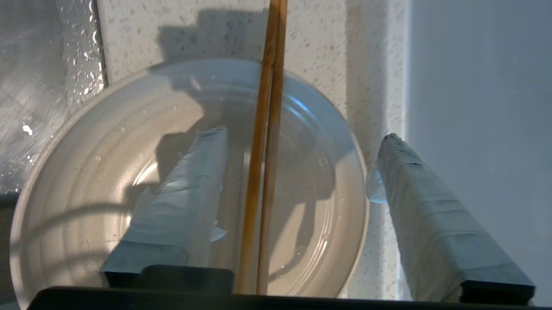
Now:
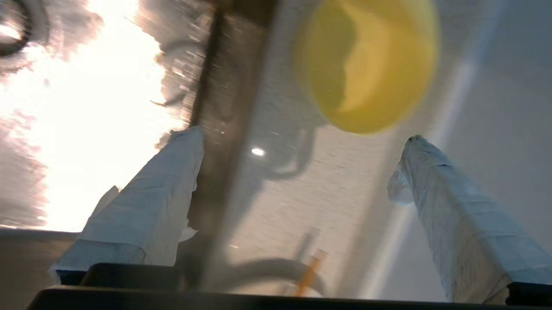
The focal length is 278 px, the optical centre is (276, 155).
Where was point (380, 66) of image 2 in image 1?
out of view
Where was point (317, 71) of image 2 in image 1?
out of view
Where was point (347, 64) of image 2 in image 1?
out of view
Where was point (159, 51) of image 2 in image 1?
out of view
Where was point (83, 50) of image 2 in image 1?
out of view
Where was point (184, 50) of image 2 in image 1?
out of view
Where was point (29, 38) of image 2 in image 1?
out of view
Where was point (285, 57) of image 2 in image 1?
out of view
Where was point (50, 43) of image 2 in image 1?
out of view
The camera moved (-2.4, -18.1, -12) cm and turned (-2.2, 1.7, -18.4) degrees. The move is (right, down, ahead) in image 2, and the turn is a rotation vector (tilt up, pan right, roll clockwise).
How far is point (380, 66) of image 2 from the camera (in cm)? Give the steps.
Same point in image 1: out of view, so can't triangulate
Depth by eye ≈ 25.4 cm
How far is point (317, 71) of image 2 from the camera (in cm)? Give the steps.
Same point in image 1: out of view, so can't triangulate
Depth by eye ≈ 23.7 cm
